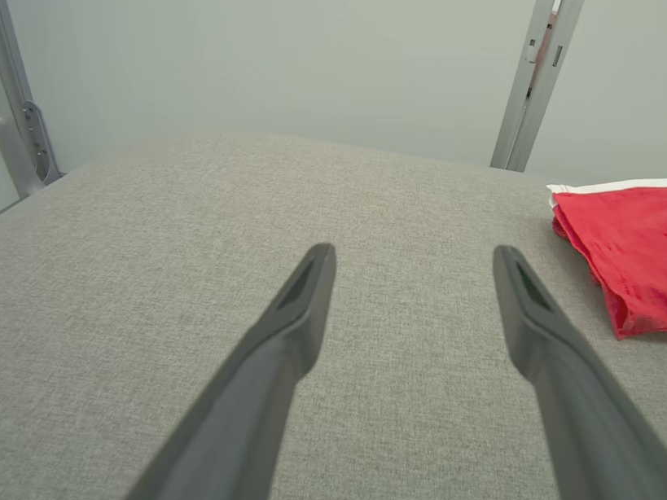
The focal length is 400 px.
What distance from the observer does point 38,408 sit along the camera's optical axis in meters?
0.217

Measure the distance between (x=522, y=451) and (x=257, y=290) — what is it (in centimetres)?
18.6

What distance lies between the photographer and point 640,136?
0.674 meters

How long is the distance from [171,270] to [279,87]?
59.9 cm

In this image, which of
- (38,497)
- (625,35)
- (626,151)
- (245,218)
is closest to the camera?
(38,497)

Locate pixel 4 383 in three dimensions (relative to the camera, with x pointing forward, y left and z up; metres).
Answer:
(0.228, 0.168, -0.068)

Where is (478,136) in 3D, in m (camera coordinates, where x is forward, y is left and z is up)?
(0.750, -0.289, 0.229)

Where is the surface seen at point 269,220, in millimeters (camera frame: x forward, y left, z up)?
(341, 51, 25)

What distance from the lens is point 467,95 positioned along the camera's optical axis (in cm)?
71.2

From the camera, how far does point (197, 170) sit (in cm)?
41.9

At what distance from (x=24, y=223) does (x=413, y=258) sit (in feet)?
1.022

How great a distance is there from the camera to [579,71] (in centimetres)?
64.1

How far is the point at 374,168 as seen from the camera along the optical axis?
0.436 meters

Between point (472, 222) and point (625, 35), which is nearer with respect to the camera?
point (472, 222)

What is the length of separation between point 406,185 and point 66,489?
33.7cm

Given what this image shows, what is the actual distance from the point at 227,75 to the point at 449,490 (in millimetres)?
809

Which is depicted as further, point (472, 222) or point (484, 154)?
point (484, 154)

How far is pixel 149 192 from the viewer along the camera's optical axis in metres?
0.381

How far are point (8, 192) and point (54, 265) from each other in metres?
0.753

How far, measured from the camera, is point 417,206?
1.205ft

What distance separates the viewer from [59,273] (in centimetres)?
29.2

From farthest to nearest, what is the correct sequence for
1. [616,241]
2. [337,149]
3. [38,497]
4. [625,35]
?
[625,35]
[337,149]
[616,241]
[38,497]

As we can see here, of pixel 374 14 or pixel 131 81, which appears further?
pixel 131 81
